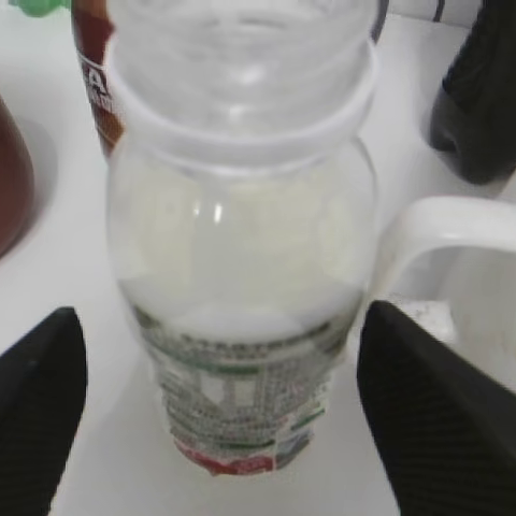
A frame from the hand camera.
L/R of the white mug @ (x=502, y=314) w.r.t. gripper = right
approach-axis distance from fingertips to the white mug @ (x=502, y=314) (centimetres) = 1.8
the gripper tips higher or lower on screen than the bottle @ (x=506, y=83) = lower
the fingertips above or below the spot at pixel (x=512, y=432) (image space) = above
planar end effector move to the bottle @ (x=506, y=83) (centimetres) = right: 11.0, up: 4.3
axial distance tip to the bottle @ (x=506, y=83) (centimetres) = 10.7
